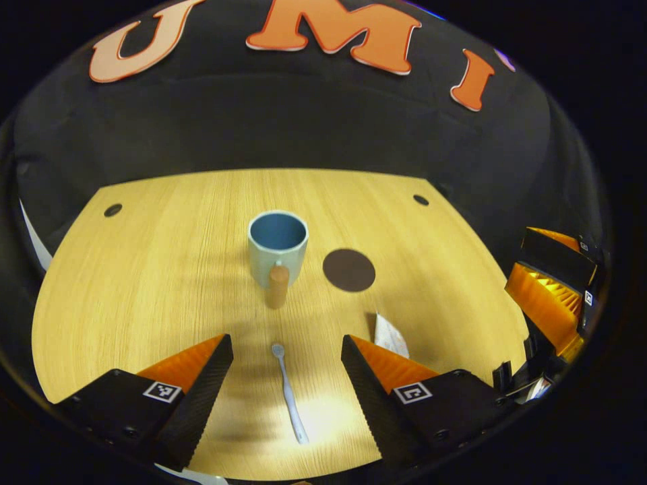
[request] dist the wooden table seen at <160, 269> to the spot at pixel <187, 131>?
[reply] About 43.0 centimetres.
[request] what's the real distance the dark round coaster seen at <349, 270> to the spot at pixel <337, 139>
[reply] About 42.2 centimetres.
[request] I'm checking: the dark round coaster seen at <349, 270> further than 49 centimetres from the camera? Return a boolean.
[reply] False
[request] Of the two, the wooden table seen at <160, 269> and the spot at pixel <423, 211>, which is closest to the camera?
[reply] The wooden table seen at <160, 269>.
[request] distance camera the spot at pixel <104, 253>
[reply] About 24.3 centimetres.
[request] What's the depth of the spot at pixel <429, 275> in this frame?
[reply] About 38.1 centimetres.
[request] Taking 20 centimetres as the threshold, is the spot at pixel <166, 267> beyond it from the camera? Return a boolean.
[reply] True
